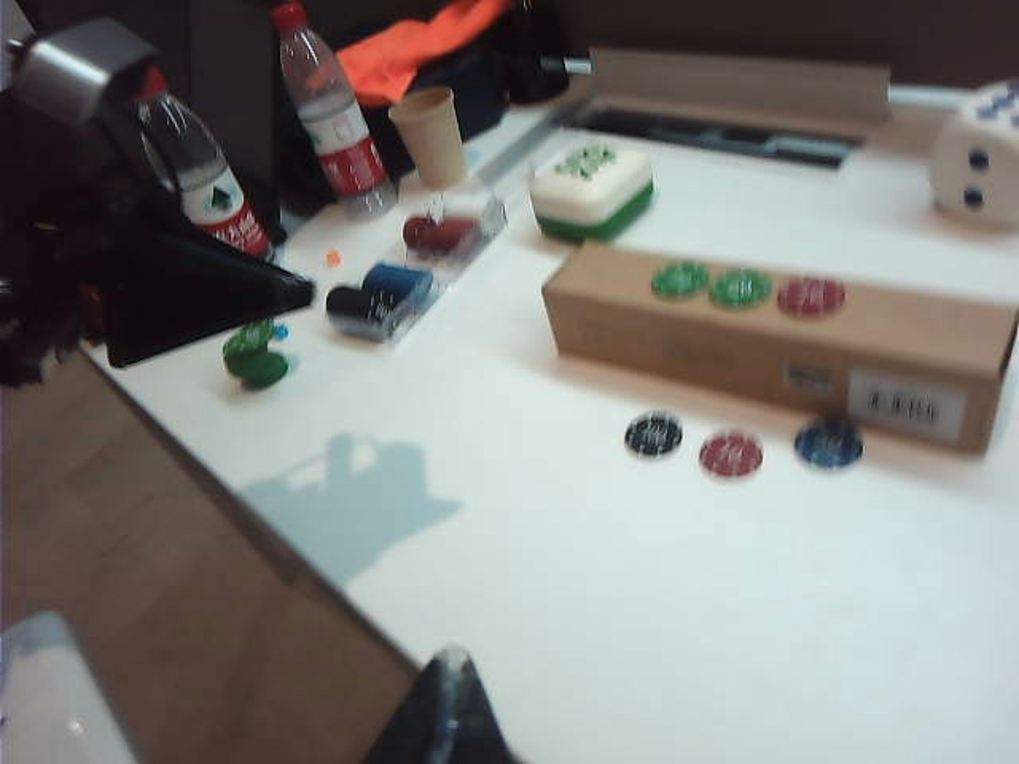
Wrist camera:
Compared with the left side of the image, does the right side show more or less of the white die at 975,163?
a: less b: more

b

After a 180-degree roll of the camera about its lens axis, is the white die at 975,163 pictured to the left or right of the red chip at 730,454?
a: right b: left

b

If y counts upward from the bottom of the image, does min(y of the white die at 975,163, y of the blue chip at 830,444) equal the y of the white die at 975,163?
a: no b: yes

a

